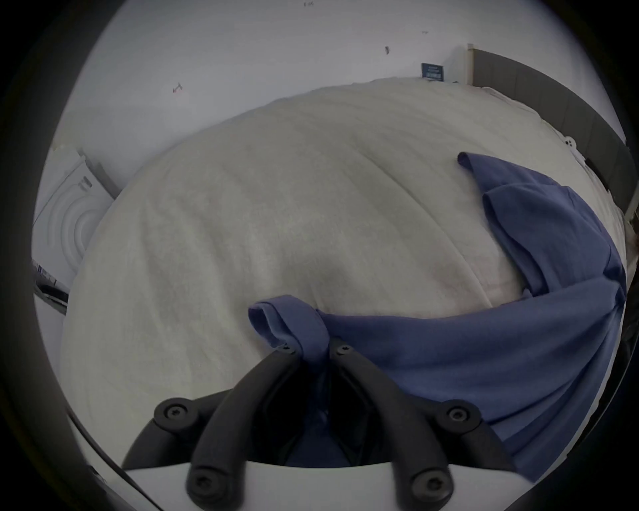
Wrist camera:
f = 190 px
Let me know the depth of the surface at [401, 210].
Somewhere near 13.7 centimeters.
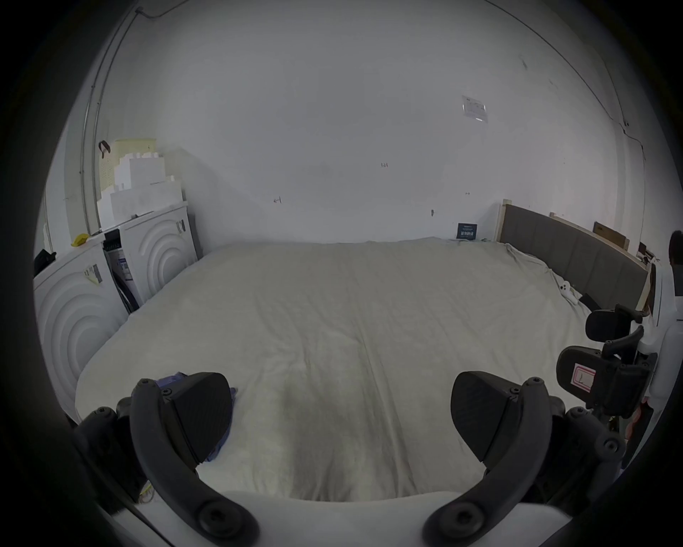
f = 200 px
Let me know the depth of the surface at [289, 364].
Somewhere near 40.3 centimeters.
